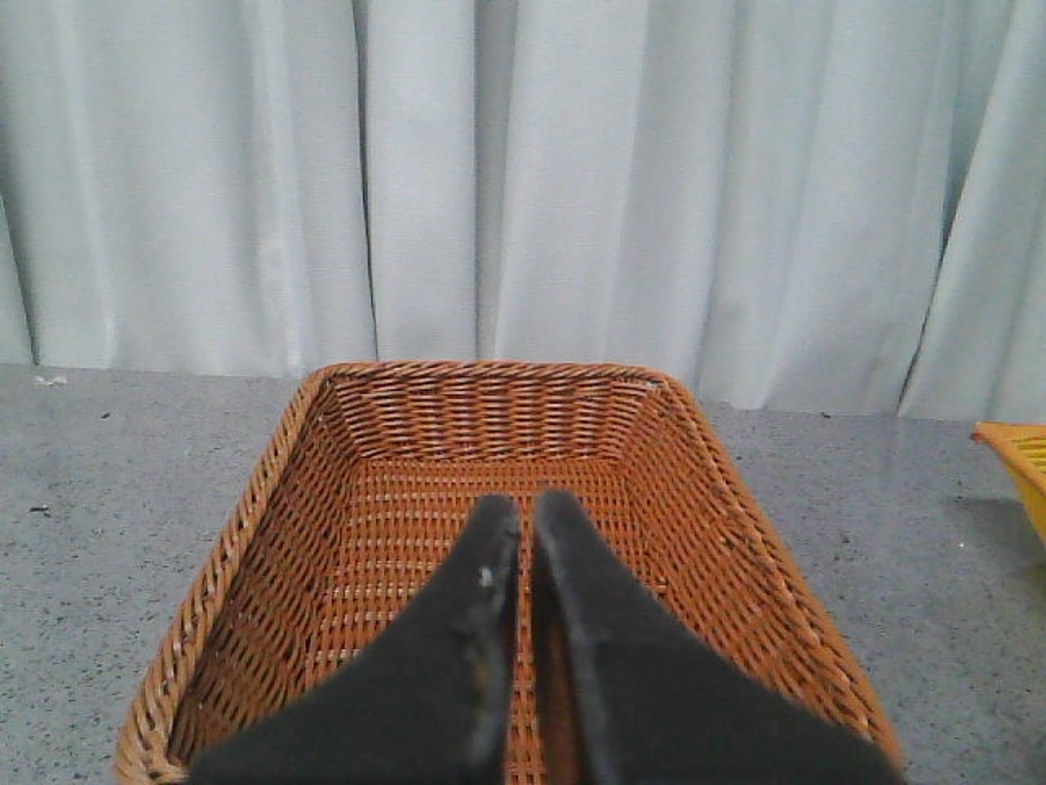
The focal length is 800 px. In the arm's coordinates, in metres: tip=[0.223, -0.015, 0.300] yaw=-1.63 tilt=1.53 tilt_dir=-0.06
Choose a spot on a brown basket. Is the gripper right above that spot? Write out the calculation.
Brown basket: pixel (383, 453)
Spot straight below the gripper: below the image
Gap right in the image ≈ -0.069 m
Gap up in the image ≈ 0.365 m
Image right, in the arm's axes = (cos(yaw), sin(yaw)) = (cos(-1.63), sin(-1.63)) = (-0.059, -0.998)
Image up, in the arm's axes = (-sin(yaw), cos(yaw)) = (0.998, -0.059)
Move = gap right × image right + gap up × image up = -0.069 × (-0.059, -0.998) + 0.365 × (0.998, -0.059) = (0.368, 0.047) m
New position = tip + move = (0.223, -0.015) + (0.368, 0.047) = (0.591, 0.032) m
Length of the move = √(0.368² + 0.047²) = 0.371 m
Lined up (within 0.02 m)? 0.371 ≥ 0.02, so no
